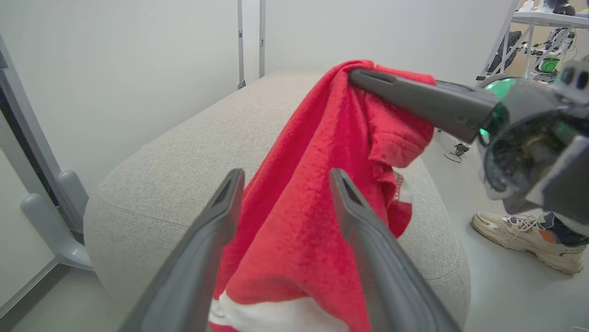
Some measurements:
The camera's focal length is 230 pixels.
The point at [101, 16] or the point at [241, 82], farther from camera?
the point at [241, 82]
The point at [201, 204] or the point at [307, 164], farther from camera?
the point at [201, 204]
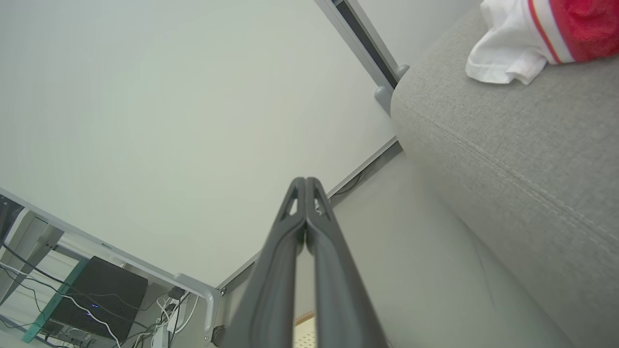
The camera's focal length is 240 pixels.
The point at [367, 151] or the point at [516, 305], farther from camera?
the point at [367, 151]
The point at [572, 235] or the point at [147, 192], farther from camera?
the point at [147, 192]
